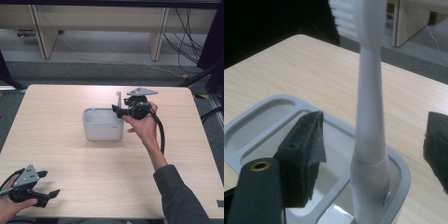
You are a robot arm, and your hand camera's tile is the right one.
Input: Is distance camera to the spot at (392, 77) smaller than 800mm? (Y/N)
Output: Y
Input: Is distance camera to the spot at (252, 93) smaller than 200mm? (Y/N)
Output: N
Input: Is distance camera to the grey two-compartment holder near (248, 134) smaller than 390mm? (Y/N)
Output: Y
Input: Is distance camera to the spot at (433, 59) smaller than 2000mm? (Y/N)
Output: Y
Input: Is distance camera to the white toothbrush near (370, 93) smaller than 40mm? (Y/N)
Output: N
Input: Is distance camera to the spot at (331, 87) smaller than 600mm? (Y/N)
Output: Y
